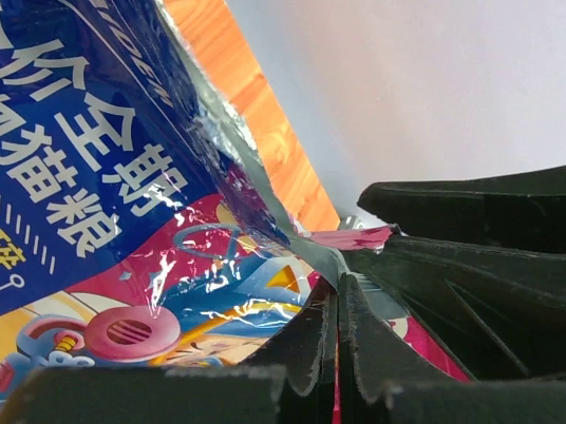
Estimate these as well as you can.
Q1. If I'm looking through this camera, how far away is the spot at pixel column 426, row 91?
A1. 57.8 cm.

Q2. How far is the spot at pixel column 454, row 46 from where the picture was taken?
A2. 52.8 cm.

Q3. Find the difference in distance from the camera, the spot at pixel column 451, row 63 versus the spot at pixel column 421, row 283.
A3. 38.6 cm.

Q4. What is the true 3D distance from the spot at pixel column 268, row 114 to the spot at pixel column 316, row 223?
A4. 17.0 cm.

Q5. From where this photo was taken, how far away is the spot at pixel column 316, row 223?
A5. 66.3 cm.

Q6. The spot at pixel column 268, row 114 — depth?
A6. 59.5 cm.

